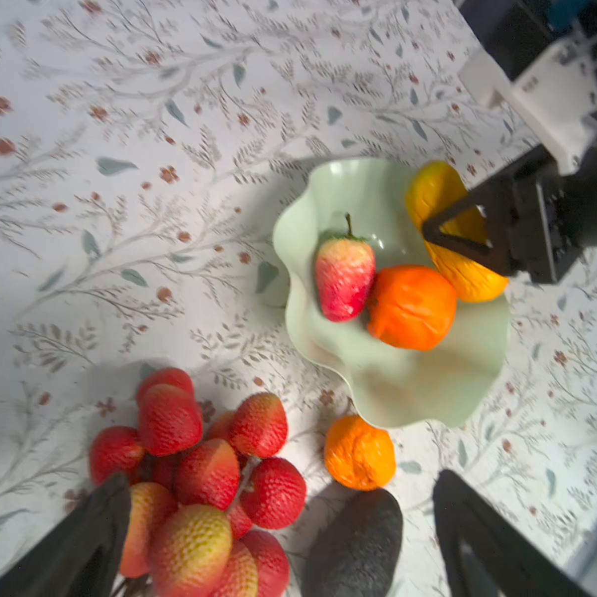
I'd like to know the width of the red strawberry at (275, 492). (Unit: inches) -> About 1.4in.
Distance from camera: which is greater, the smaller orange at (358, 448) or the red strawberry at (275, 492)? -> The smaller orange.
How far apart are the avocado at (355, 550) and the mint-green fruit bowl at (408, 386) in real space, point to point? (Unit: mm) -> About 125mm.
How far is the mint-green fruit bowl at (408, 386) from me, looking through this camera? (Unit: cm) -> About 28.8cm.
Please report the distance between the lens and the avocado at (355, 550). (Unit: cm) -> About 21.6cm.
